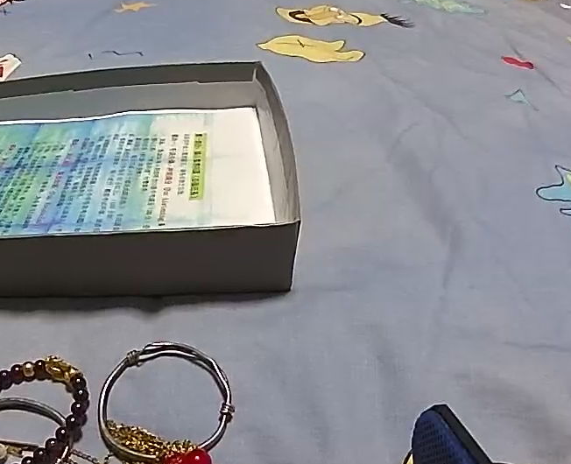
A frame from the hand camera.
What's the depth of the surface at (x=363, y=288) in this frame?
Roughly 23.4 cm from the viewpoint.
Which one's nearer, the surface at (x=64, y=309) or the surface at (x=103, y=419)?
The closer one is the surface at (x=103, y=419).
What is the true 3D distance from the surface at (x=29, y=110) to the surface at (x=555, y=3)?
Approximately 91.0 cm.
i need the depth for the surface at (x=29, y=110)
About 35.0 cm.
Guess how far the surface at (x=130, y=59) is from the lens.
I'd say 45.9 cm.
Let me know the depth of the surface at (x=555, y=3).
That's 84.1 cm.
I want to know how far the surface at (x=195, y=143) is from the camera.
It's roughly 33.2 cm from the lens.
The surface at (x=195, y=143) to the surface at (x=130, y=59), how far?
They're about 18.2 cm apart.
